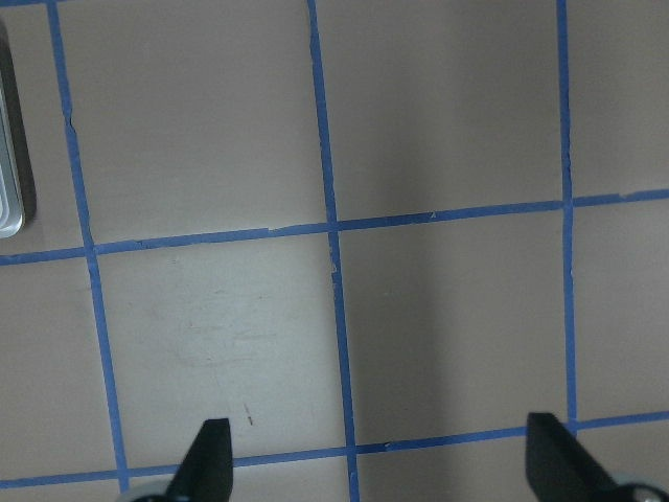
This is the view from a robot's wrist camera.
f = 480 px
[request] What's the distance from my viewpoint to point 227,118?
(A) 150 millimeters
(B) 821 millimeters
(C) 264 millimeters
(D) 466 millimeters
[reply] D
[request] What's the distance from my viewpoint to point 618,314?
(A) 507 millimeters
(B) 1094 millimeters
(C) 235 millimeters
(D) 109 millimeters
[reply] A
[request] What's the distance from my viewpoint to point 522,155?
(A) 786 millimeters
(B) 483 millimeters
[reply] B
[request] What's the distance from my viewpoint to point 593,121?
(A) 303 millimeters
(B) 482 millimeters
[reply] B
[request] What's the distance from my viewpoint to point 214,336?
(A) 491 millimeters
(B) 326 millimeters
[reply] A
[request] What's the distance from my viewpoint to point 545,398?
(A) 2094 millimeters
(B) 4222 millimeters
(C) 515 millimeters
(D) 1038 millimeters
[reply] C
